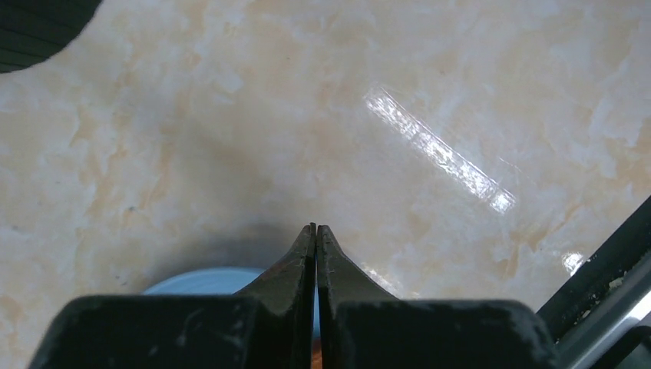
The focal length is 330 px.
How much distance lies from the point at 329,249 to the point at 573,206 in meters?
0.177

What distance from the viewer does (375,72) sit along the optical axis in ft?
0.649

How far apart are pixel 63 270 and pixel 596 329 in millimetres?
353

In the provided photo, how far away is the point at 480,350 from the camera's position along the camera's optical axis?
0.031 m

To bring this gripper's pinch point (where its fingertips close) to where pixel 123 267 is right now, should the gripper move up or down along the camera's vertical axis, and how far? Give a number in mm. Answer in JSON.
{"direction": "down", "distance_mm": 34}

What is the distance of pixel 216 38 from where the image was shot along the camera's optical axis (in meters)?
0.200

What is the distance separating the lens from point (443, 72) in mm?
196

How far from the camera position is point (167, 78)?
8.05 inches

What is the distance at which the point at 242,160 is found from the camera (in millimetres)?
209

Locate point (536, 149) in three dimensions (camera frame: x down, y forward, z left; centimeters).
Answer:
(-2.2, 19.9, -12.7)

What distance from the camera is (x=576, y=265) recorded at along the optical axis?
0.206m

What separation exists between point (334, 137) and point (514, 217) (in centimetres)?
12.2

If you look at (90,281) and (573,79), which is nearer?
(573,79)

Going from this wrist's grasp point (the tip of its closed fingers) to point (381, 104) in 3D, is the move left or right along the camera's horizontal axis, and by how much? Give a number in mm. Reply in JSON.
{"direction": "right", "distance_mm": 37}

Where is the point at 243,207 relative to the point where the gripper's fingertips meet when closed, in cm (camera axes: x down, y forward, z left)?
(-0.7, 6.3, 4.8)

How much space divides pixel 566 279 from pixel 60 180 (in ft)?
1.095

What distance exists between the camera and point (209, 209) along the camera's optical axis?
21.4cm

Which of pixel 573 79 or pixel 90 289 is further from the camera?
pixel 90 289

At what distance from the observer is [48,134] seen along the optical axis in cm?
21.2

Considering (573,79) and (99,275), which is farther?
(99,275)

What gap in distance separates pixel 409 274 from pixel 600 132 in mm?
142

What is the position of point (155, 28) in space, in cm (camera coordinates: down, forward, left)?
(-9.7, 20.1, 10.4)

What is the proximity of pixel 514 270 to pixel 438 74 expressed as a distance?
5.16 inches

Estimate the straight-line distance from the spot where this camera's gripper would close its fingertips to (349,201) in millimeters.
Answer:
63

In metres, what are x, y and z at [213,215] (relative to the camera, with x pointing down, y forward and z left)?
(0.019, 0.214, 0.072)
